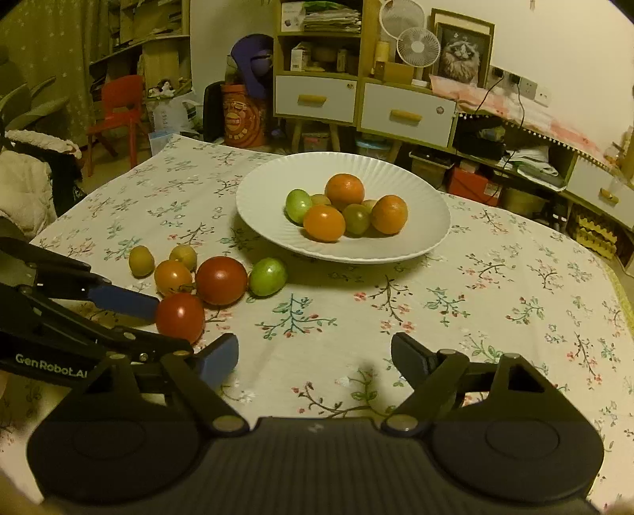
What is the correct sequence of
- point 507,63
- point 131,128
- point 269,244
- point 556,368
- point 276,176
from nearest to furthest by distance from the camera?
1. point 556,368
2. point 269,244
3. point 276,176
4. point 507,63
5. point 131,128

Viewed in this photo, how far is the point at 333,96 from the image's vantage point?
3.451 ft

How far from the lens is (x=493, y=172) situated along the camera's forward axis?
0.98m

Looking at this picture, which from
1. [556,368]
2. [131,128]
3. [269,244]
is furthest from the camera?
[131,128]

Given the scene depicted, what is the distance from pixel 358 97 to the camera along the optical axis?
1.02 metres

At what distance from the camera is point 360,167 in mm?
347

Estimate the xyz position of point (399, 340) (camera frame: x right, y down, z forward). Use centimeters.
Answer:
(3.9, 3.2, 12.9)

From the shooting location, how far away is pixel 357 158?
0.35 metres

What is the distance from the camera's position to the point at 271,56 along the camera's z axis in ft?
3.54

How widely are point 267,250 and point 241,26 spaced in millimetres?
1664

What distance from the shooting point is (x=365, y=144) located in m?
1.16

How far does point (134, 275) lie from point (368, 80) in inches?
43.24

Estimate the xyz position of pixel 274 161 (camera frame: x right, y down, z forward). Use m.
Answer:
(-0.047, -0.125, 0.324)

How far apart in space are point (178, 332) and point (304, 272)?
0.378 ft

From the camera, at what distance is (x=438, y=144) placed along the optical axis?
1.01 m

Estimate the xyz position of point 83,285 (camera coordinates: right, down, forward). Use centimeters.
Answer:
(-14.9, 1.0, 14.6)

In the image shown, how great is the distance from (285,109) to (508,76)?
1.04 m

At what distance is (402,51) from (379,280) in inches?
46.79

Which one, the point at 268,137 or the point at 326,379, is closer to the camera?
the point at 326,379

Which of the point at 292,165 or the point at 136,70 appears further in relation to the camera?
the point at 136,70

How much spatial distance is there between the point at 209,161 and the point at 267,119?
1.12 m

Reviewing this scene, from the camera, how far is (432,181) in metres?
1.15

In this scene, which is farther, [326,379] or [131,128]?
[131,128]
